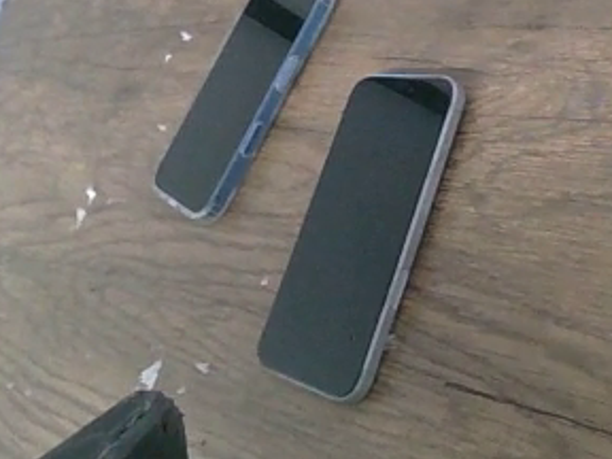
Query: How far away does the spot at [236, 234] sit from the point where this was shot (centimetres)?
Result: It's roughly 45.0 centimetres from the lens.
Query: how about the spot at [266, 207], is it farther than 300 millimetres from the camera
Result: yep
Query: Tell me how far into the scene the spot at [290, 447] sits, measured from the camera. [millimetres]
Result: Its depth is about 369 millimetres.
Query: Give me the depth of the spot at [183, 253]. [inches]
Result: Close to 18.9 inches.
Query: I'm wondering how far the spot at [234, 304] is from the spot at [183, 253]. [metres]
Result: Around 0.063 metres.
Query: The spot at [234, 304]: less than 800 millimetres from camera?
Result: yep
